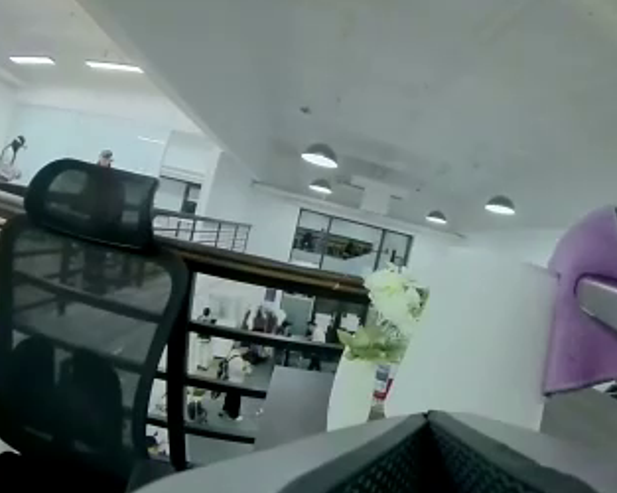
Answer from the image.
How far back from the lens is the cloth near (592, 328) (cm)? ~14cm.
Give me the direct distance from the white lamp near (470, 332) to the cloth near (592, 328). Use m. ~0.10m.
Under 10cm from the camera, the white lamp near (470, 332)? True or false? False.
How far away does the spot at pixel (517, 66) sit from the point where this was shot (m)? ~2.38m.
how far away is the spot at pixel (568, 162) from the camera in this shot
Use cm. ~338cm.
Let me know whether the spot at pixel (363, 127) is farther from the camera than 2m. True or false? True.
